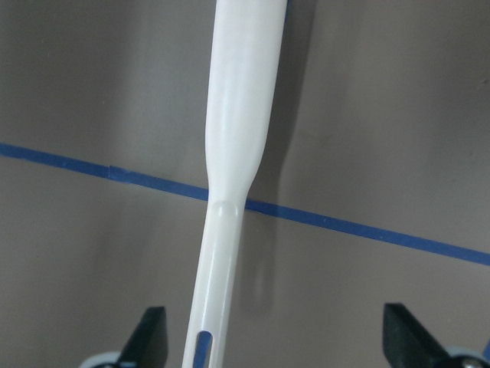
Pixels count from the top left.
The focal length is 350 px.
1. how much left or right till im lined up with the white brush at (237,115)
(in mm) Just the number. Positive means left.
17
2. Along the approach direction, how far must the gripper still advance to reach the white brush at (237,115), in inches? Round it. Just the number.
2
